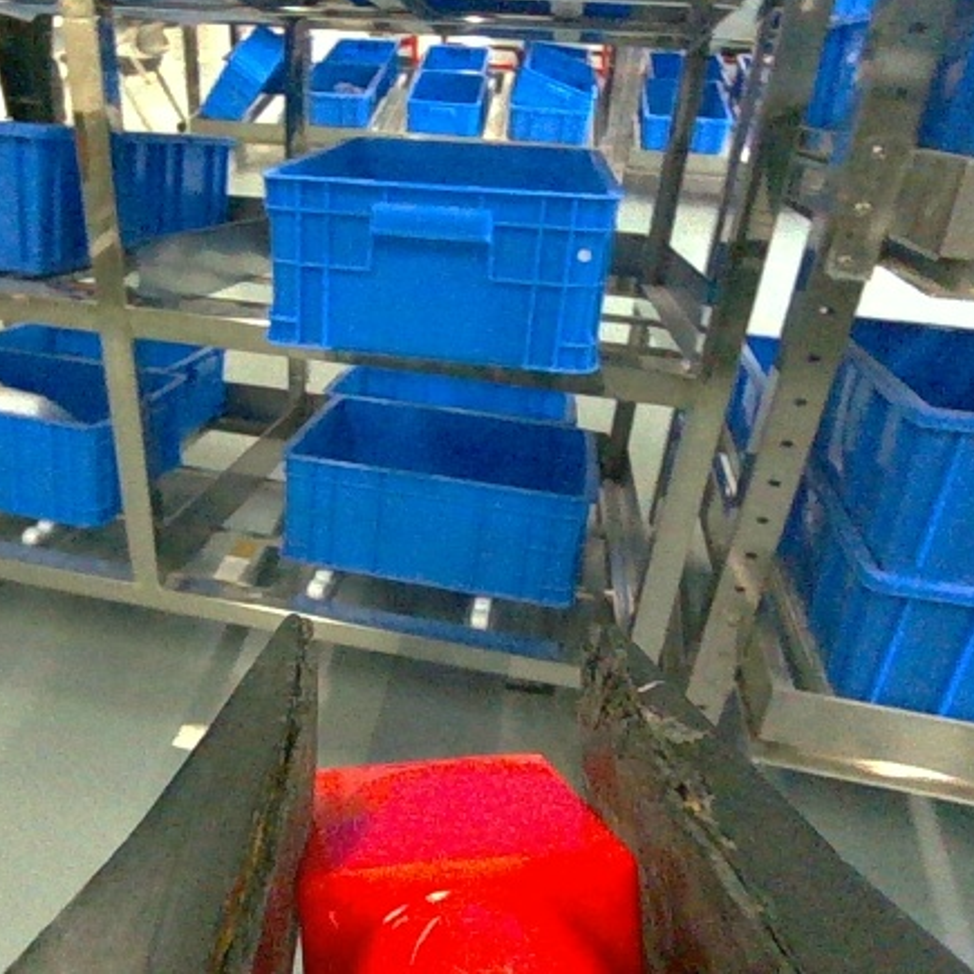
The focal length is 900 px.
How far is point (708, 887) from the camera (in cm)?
7.3
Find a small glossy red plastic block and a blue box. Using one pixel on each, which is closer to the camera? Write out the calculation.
Small glossy red plastic block: pixel (469, 863), depth ≈ 7.4 cm
Blue box: pixel (489, 236), depth ≈ 77.0 cm
Depths: 7.4 < 77.0
Closer: small glossy red plastic block
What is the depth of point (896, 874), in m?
1.203
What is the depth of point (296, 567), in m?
1.454
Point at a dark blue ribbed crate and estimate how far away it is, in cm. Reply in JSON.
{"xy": [195, 363], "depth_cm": 167.7}
